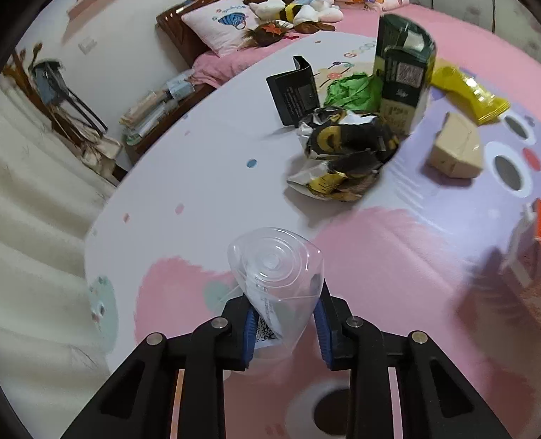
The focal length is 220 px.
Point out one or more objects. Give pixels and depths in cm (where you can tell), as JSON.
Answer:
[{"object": "pink cartoon cloth", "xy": [399, 269], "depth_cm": 11.7}, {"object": "clear plastic bottle", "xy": [277, 269]}, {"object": "crumpled black-and-gold wrapper", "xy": [346, 156], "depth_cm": 13.3}]

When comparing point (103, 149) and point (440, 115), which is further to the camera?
point (103, 149)

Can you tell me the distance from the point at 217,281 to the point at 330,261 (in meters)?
0.086

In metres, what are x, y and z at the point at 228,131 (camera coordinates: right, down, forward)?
(-0.051, -0.104, 0.241)

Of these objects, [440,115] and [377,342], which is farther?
[440,115]

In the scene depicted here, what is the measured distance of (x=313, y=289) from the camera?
9.7 centimetres

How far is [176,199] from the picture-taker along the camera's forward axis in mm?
222

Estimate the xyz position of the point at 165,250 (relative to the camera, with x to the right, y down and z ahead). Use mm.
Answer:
(-104, 30, 197)

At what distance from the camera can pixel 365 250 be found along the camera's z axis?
0.131 m

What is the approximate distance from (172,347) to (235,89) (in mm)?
335

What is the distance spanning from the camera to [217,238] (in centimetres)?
17.8

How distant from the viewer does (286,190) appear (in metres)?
0.173

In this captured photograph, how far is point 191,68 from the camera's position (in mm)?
980

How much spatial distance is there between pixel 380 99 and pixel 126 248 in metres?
0.311

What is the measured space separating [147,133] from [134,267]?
83.1 cm

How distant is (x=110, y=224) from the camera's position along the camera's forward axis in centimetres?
27.0

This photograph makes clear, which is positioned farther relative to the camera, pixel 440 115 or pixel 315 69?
pixel 315 69

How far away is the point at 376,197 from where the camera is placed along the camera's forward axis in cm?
14.2
